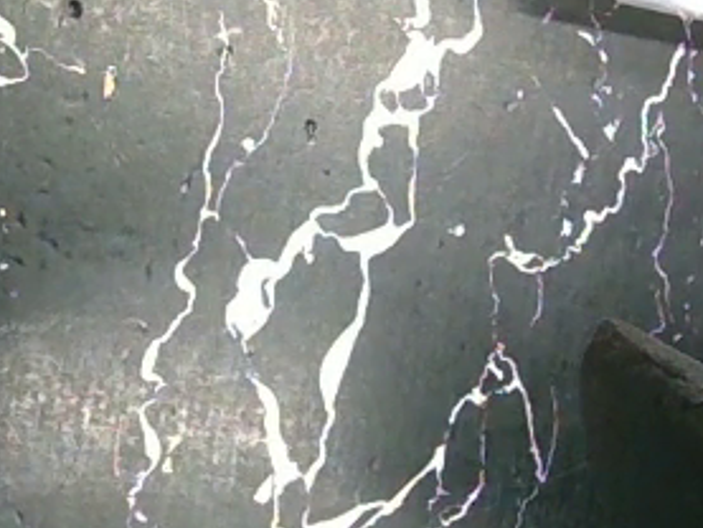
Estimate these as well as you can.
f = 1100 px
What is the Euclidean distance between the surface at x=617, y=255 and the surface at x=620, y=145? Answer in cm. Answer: 3.0 cm
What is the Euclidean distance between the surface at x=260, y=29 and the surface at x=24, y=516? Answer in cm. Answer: 13.0 cm
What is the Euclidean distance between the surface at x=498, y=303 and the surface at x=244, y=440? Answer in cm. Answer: 7.7 cm
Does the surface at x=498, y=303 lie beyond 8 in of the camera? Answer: yes
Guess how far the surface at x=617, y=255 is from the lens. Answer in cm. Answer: 30.9 cm
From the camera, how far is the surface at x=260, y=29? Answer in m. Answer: 0.264 m
